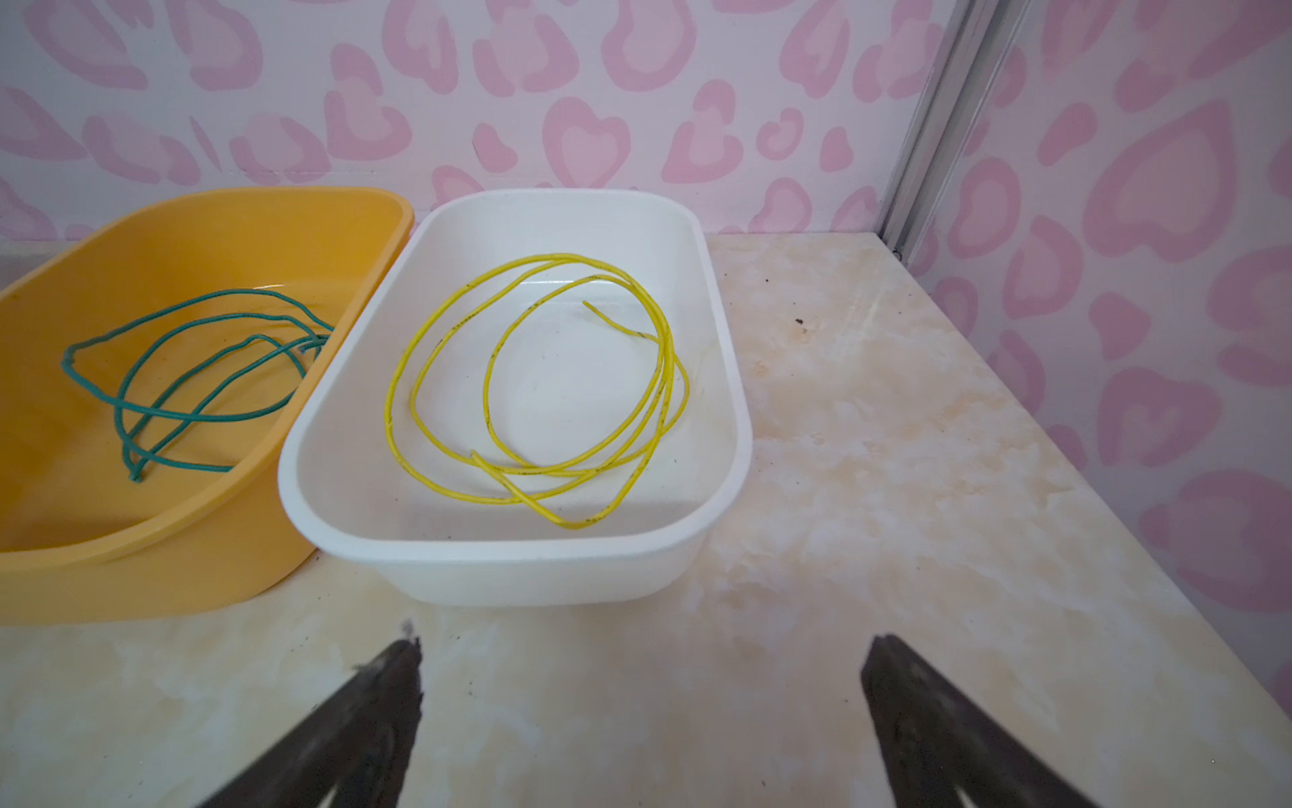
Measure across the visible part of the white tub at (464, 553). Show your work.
Real span ≈ 16.1 cm
Opposite edges: (311, 397), (743, 397)
Span in pixels = 743 - 311 = 432 px
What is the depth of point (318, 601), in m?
0.184
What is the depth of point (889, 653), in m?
0.087
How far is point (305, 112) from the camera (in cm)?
35.6
